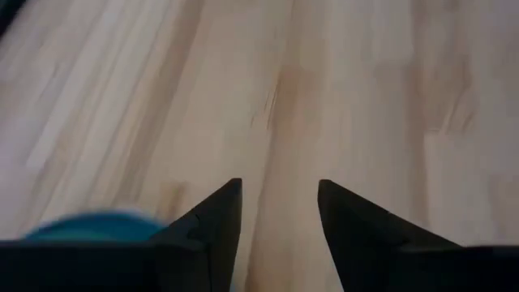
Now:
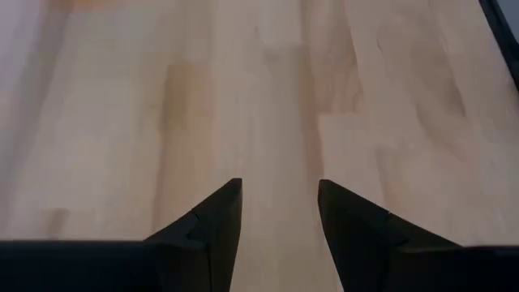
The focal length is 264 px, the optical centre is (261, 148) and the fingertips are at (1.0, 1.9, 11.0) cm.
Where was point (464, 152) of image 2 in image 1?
out of view
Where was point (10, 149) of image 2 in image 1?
[150, 124]
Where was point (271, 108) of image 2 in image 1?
[376, 120]
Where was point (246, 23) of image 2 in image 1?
[358, 36]
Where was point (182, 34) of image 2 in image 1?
[295, 39]
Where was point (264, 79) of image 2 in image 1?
[372, 92]
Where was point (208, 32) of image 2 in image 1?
[320, 40]
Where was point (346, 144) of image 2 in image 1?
[454, 166]
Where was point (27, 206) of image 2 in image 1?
[159, 175]
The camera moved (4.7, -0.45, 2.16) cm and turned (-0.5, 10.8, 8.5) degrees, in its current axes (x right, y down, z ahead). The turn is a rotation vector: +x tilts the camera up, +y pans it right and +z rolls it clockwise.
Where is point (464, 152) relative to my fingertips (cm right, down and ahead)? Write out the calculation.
In image 1: out of view, so can't triangulate
Depth ≈ 23.0 cm
Right of the camera ≈ 17.9 cm
Down from the camera ≈ 0.4 cm
From the fingertips = (right, down, depth) - fingertips = (17.9, 0.4, 23.0) - (1.0, 1.9, 11.0) = (16.9, -1.5, 12.0) cm
Between the fingers? no
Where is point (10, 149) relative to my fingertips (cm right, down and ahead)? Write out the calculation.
In image 1: (150, 124)
Lens distortion: small
With the camera's turn undone = (150, 124) rotated by (0.5, -10.8, -8.5) degrees = (83, 141)
Parallax in x = 83 - 10 = 73 px
Pixels from centre = 83 - 261 = -178 px
Depth = (focal length · move right - pixels from centre · move ahead) / parallax = (264 · 4.7 - (-178) · 2.16) / 73 = (1240.8 - (-384.48)) / 73 = 1625.28 / 73 = 22.3 cm
Right of the camera ≈ -21.5 cm
Down from the camera ≈ 0.1 cm
From the fingertips = (right, down, depth) - fingertips = (-21.5, 0.1, 22.3) - (1.0, 1.9, 11.0) = (-22.5, -1.8, 11.3) cm
Between the fingers? no
